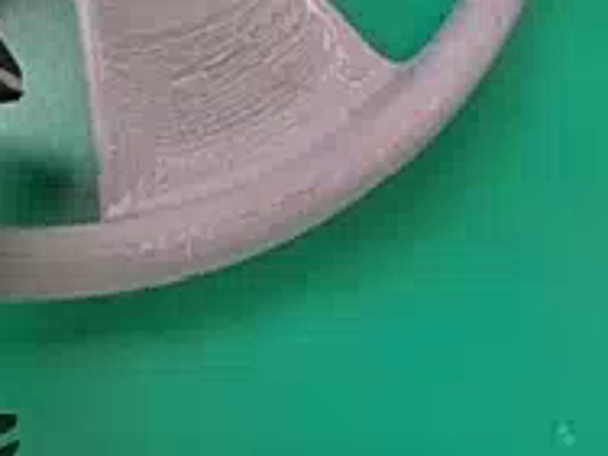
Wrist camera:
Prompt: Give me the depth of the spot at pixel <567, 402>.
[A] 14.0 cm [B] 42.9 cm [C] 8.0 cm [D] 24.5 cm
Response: [D]

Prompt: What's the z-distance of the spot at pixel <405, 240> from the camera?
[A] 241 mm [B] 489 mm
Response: [A]

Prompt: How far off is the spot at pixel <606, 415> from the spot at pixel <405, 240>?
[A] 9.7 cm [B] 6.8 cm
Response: [A]

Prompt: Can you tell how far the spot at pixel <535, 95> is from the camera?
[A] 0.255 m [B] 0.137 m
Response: [A]

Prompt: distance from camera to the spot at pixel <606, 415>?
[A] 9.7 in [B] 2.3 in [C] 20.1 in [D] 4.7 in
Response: [A]

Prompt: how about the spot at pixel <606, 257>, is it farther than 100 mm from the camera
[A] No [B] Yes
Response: [B]

